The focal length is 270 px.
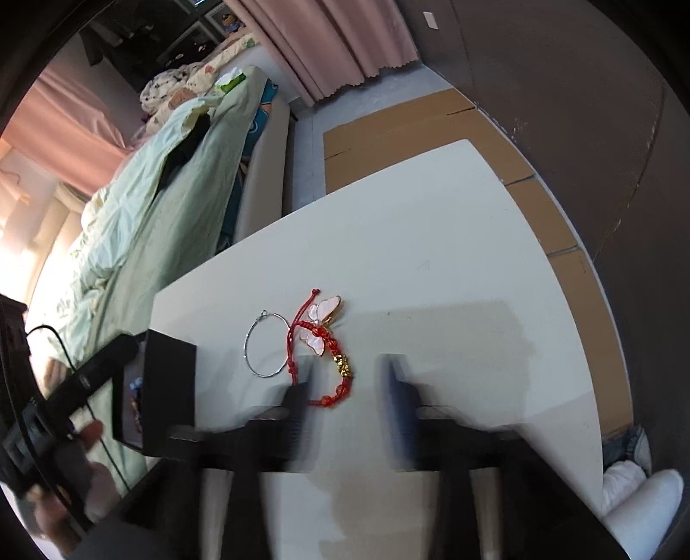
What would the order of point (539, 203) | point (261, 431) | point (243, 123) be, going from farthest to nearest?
point (243, 123) → point (539, 203) → point (261, 431)

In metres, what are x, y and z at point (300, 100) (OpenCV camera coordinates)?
(-0.278, -1.133, 1.209)

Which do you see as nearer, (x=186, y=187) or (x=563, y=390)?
(x=563, y=390)

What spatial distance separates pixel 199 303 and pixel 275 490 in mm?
203

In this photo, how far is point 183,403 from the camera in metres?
0.198

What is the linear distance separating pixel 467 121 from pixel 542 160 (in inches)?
15.11

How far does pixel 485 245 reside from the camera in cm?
14.5

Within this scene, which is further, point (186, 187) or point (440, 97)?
point (440, 97)

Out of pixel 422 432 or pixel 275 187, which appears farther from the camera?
pixel 275 187

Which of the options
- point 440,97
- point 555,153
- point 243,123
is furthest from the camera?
point 440,97

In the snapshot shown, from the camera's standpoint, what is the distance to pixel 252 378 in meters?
0.191

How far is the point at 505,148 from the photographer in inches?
25.67

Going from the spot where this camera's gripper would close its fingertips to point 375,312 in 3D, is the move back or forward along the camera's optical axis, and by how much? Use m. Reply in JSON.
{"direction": "forward", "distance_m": 0.036}

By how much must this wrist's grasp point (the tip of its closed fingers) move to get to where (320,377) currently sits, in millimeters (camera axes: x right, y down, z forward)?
(-19, 16, 37)

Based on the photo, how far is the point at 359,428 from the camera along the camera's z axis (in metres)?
0.142

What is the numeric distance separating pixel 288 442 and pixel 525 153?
90.8 centimetres

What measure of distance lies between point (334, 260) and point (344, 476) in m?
0.149

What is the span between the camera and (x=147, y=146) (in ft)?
2.695

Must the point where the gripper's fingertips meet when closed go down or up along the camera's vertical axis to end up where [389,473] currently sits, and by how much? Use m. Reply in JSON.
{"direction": "down", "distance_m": 0.063}

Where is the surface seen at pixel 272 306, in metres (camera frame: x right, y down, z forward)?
(-0.061, 0.008, 0.207)

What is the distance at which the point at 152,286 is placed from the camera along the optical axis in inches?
13.94

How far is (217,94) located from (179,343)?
1207 millimetres

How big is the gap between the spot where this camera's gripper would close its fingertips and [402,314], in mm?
48

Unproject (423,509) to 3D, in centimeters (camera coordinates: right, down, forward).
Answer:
(4.1, 11.7, 10.7)

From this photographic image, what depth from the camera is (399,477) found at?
0.397ft

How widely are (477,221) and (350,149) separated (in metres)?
0.981

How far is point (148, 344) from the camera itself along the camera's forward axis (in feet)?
0.600
